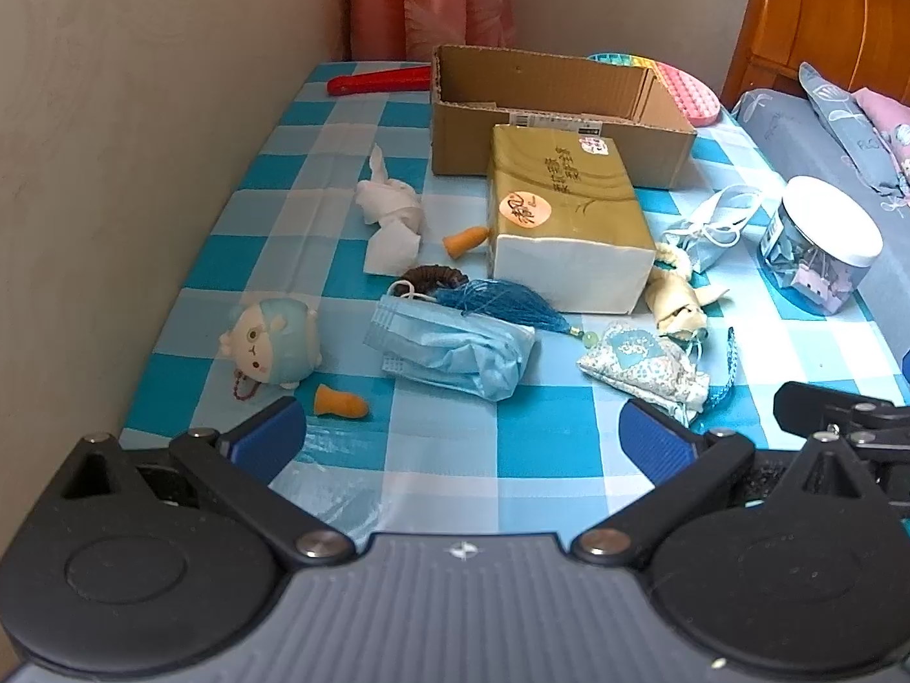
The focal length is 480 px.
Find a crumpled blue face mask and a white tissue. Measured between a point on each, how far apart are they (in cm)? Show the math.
Crumpled blue face mask: at (449, 348), depth: about 24.4 cm
White tissue: at (391, 216), depth: about 32.0 cm
Offset across the image: about 8.9 cm
Depth offset = 32.0 - 24.4 = 7.6 cm
Total distance = sqrt(offset across the image^2 + depth offset^2) = sqrt(8.9^2 + 7.6^2) = 11.7 cm
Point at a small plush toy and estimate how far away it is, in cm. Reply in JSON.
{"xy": [271, 342], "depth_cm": 22.6}
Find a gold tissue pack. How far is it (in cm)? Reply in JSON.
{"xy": [565, 216], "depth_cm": 27.1}
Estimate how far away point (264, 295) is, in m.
0.299
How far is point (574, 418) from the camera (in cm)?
25.0
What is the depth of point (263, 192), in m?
0.375
